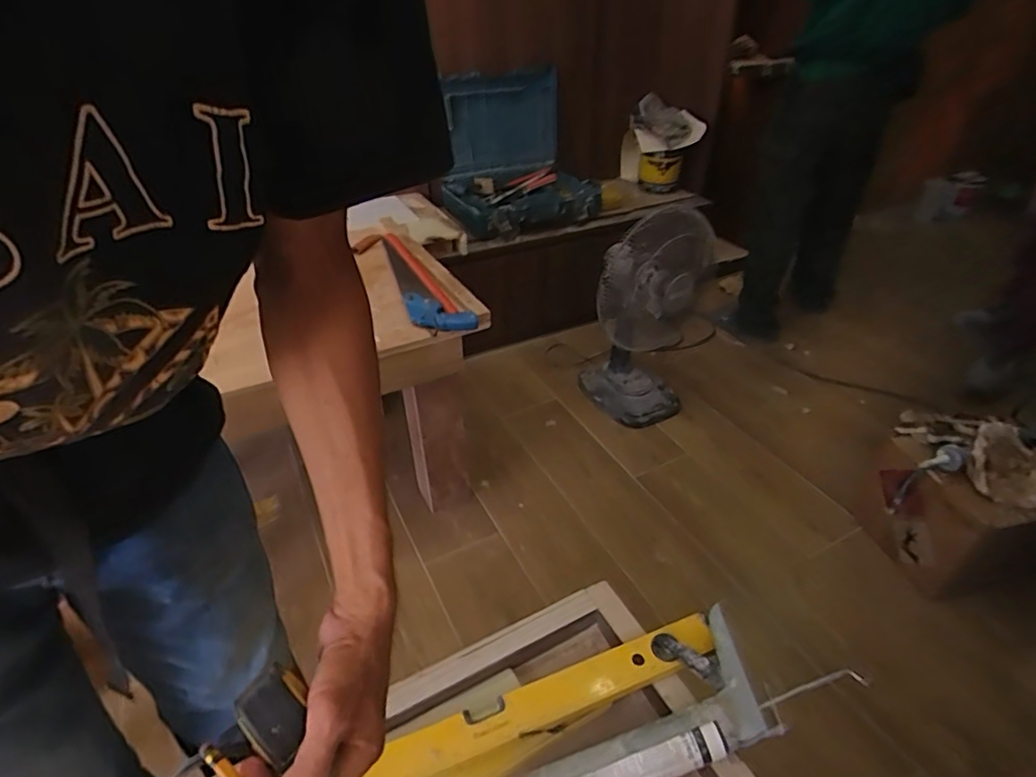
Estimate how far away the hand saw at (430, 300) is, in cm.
116.6
